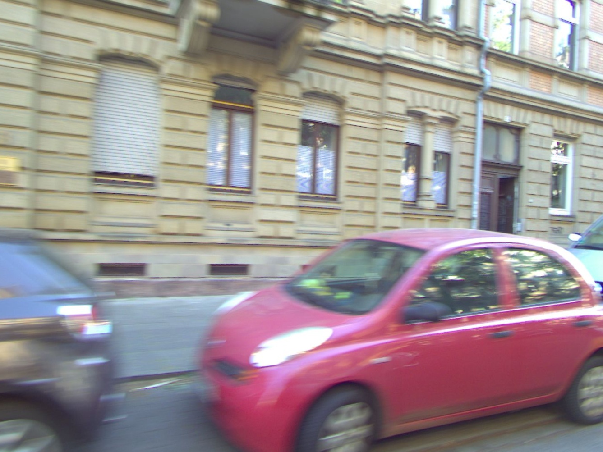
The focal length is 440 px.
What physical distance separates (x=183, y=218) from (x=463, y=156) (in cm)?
668

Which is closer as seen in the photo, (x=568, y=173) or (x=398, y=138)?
(x=398, y=138)

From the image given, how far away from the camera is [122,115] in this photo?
7.51 m

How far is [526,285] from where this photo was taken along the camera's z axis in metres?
4.21

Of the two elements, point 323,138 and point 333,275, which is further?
point 323,138

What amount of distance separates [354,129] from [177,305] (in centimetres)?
507

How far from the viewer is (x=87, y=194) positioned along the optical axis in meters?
7.08

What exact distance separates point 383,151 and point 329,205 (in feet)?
5.45

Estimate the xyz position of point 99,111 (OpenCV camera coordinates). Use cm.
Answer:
(-340, -186, 730)

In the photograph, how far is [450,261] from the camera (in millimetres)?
3354

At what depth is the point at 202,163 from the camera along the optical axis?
7945mm

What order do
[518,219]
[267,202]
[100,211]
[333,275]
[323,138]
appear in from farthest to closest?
[518,219] > [323,138] > [267,202] > [100,211] > [333,275]

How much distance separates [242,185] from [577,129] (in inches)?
395

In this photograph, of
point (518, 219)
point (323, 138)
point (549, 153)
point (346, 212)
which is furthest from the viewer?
point (549, 153)

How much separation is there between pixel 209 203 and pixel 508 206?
830 cm

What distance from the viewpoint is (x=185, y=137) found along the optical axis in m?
7.76

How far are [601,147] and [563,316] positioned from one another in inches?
488

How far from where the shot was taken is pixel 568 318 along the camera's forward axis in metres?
3.58

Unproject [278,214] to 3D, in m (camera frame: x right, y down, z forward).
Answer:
(-0.46, -0.22, 8.61)

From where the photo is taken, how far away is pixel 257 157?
8.44 metres

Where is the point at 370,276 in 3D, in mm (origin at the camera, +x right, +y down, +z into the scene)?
(529, 377, 3507)

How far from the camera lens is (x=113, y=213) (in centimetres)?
731
